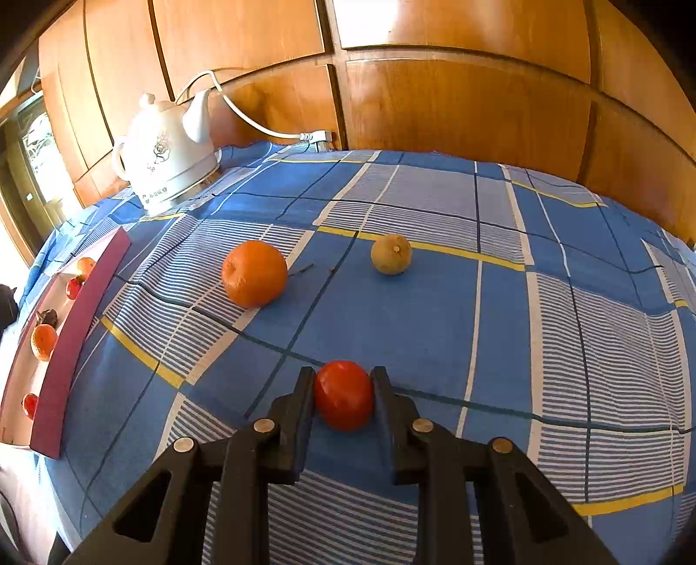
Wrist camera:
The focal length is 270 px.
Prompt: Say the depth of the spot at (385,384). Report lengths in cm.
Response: The spot at (385,384) sits about 10.3 cm away.

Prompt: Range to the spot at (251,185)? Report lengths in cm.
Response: Around 29.2 cm.

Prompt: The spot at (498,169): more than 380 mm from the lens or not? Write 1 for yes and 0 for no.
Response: 0

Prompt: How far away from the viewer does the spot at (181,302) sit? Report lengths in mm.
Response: I'd say 173 mm.

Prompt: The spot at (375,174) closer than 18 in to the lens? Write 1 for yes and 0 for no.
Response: 1

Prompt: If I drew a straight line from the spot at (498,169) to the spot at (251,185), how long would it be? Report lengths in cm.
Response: Approximately 31.0 cm.

